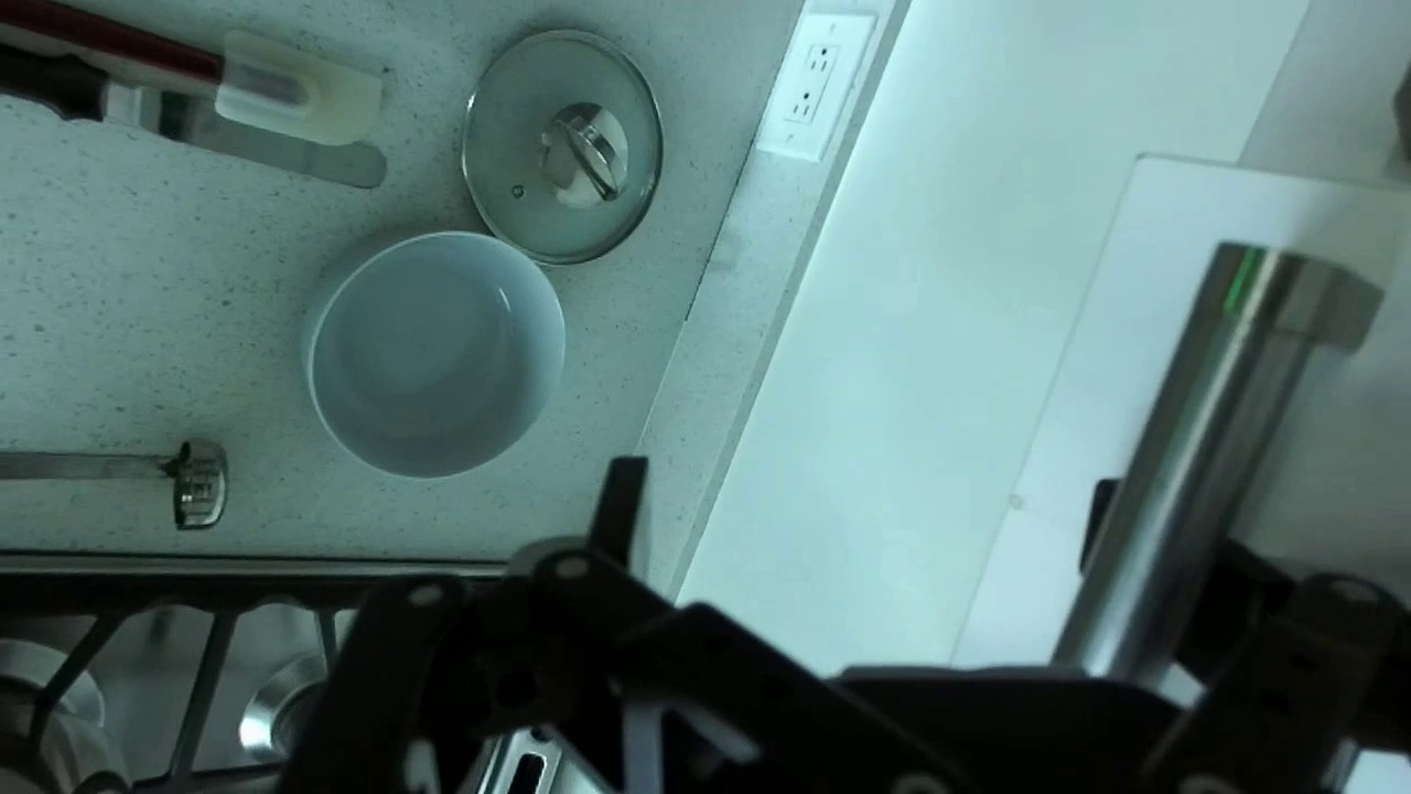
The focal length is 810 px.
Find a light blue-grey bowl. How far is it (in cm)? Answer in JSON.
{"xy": [433, 323], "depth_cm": 58.6}
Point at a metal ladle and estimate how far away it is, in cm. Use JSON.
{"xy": [193, 470], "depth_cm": 49.3}
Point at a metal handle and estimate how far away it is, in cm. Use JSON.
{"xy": [1169, 538], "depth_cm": 12.8}
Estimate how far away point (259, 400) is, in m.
0.538
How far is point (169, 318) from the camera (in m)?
0.488
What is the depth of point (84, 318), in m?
0.462
